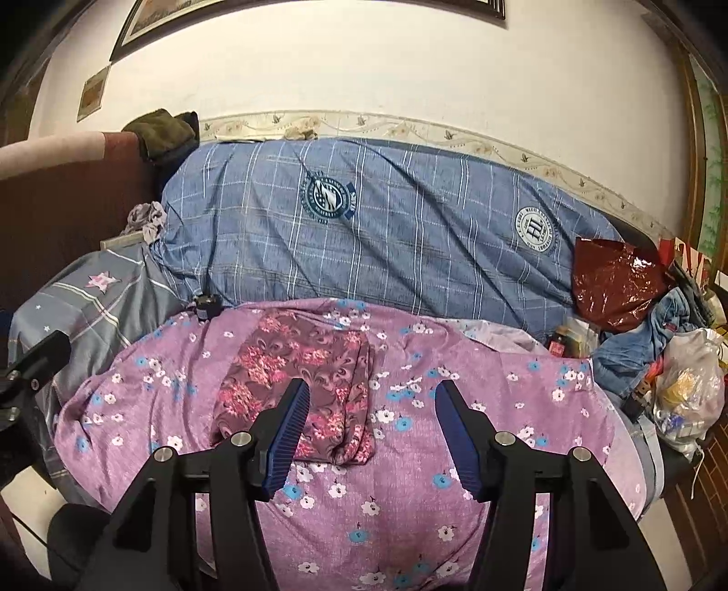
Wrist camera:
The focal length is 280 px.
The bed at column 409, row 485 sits 11.4 inches from the camera.
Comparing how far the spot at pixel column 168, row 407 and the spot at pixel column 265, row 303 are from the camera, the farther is the spot at pixel column 265, row 303.
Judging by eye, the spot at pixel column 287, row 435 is 3.3 inches from the camera.
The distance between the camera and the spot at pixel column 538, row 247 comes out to 25.1 inches.
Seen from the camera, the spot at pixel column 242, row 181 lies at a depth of 24.6 inches.
